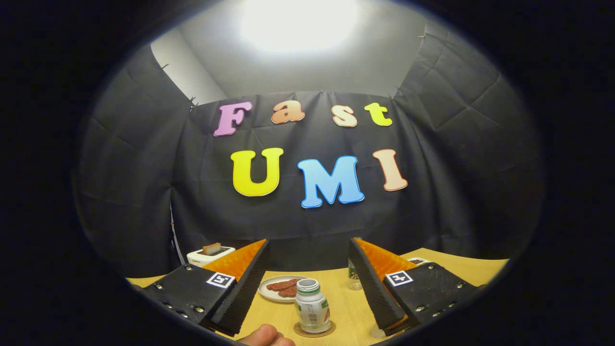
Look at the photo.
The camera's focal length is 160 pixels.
how far away is the surface at x=206, y=79 from the surface at x=334, y=215
(in cm) Number only. -> 217
what's the real distance the surface at x=379, y=79 to the surface at x=351, y=65
(in cm) Number only. -> 40
I want to know how far the surface at x=224, y=200 is from the camera. (in cm) Number only. -> 75
Can you tell me which is farther away, the surface at x=351, y=65 or the surface at x=334, y=215? -> surface at x=351, y=65
What's the distance from my viewpoint to the surface at x=379, y=79 (cm)? Number only. -> 139
depth of the surface at x=373, y=161
(in cm) Number only. -> 92
